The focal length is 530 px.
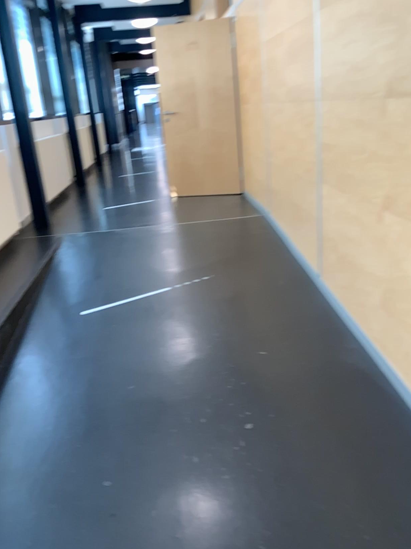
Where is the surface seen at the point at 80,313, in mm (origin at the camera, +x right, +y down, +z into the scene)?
(-832, 258, 3547)

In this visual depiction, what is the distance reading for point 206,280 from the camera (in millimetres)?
3936

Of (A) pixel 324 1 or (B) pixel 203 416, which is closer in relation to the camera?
(B) pixel 203 416

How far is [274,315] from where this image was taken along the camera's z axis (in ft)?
10.9

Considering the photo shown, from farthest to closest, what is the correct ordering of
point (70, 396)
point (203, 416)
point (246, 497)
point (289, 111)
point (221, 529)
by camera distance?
point (289, 111)
point (70, 396)
point (203, 416)
point (246, 497)
point (221, 529)

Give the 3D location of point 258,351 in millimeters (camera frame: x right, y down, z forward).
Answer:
(298, 425, 2944)

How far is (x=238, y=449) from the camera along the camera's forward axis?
7.29 ft

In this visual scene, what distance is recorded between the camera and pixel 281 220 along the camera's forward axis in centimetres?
455

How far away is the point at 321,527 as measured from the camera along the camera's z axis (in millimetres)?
1816

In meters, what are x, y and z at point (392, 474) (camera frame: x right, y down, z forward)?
(0.72, 0.77, 2.02)

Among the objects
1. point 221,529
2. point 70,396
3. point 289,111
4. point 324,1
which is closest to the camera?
point 221,529

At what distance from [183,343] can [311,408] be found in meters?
0.92

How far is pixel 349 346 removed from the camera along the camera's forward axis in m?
2.92

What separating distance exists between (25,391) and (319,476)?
1541mm

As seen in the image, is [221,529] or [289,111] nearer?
[221,529]

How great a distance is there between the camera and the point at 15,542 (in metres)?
1.87

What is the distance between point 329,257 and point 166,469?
179 cm

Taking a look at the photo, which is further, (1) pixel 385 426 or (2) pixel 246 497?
(1) pixel 385 426

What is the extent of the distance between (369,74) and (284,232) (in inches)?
83.7

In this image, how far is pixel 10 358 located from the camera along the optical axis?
3.03 meters

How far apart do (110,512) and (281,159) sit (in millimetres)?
3165

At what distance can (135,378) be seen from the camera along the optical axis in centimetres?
278

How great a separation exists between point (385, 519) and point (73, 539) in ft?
3.58
